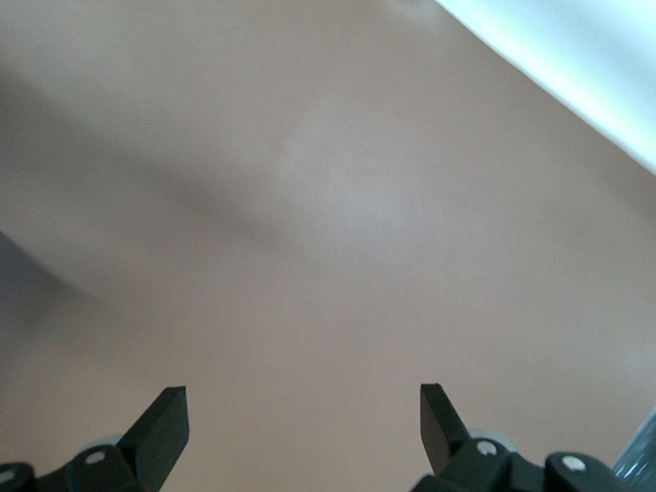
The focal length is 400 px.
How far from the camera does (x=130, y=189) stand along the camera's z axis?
535 millimetres

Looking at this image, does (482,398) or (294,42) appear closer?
(294,42)

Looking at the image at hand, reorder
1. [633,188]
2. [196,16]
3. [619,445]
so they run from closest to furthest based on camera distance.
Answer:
1. [196,16]
2. [633,188]
3. [619,445]

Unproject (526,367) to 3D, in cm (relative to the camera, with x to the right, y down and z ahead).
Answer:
(31.7, 19.4, 63.8)

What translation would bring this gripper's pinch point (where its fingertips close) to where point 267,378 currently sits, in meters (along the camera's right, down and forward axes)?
(-0.086, 0.140, 0.439)

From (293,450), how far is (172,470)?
0.625ft

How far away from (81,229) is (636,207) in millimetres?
811

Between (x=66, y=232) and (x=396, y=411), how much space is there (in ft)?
1.818

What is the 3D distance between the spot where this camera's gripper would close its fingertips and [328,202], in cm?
41.7

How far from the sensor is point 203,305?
574 millimetres

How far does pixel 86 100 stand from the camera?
0.510 metres

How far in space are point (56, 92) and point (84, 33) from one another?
83 millimetres

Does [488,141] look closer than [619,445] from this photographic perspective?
Yes

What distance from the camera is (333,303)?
59.1 cm

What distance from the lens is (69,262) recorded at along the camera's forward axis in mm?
545

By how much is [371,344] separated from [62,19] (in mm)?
600

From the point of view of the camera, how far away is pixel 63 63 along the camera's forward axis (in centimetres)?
50.0

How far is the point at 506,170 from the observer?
0.574m

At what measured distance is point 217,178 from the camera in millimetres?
543

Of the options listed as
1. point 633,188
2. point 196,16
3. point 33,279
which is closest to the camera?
point 196,16

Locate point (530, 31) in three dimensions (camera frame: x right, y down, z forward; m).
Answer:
(0.270, -0.292, 0.531)

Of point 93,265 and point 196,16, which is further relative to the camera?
point 93,265

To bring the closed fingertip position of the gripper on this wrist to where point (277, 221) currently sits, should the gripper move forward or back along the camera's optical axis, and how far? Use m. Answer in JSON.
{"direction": "forward", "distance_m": 0.397}

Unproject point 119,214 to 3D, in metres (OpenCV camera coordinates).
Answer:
(-0.289, -0.045, 0.540)

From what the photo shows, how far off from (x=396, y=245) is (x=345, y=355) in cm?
18.5

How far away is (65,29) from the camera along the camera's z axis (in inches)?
19.41

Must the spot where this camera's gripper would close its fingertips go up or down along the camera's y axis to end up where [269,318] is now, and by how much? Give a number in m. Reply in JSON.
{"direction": "down", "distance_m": 0.045}
